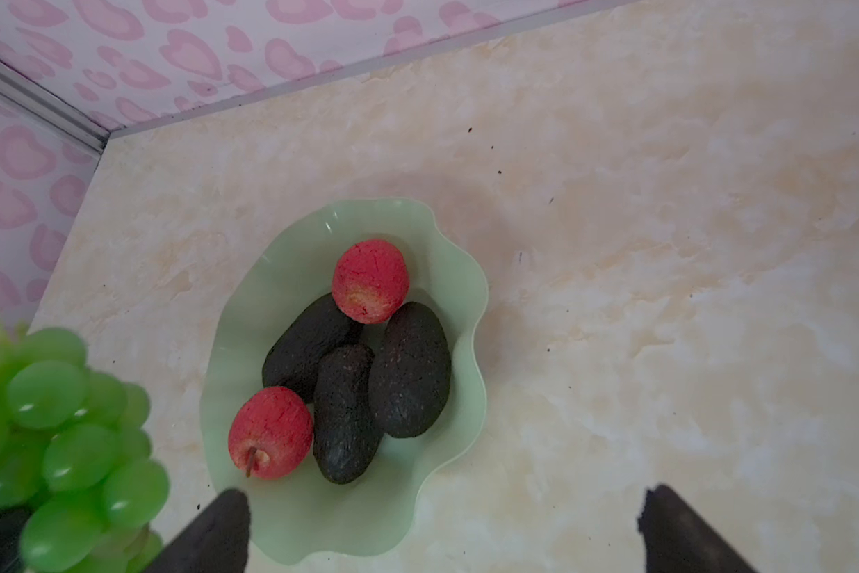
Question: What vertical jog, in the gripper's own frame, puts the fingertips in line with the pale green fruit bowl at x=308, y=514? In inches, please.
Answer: The gripper should go 7.6 inches down.

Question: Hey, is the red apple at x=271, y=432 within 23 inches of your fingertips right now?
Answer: Yep

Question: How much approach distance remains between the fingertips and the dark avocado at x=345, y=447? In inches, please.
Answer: Around 6.2 inches to go.

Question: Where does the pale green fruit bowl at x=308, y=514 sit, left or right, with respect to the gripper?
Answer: Left!

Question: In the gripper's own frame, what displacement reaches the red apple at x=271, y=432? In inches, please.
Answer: It's 4.1 inches left, 5.7 inches down and 6.1 inches forward.

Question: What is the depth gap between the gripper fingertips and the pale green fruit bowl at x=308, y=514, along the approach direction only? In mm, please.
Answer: Roughly 136 millimeters.

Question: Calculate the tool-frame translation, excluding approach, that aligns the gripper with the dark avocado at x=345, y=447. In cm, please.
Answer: Move 6.0 centimeters left and 16.1 centimeters down.

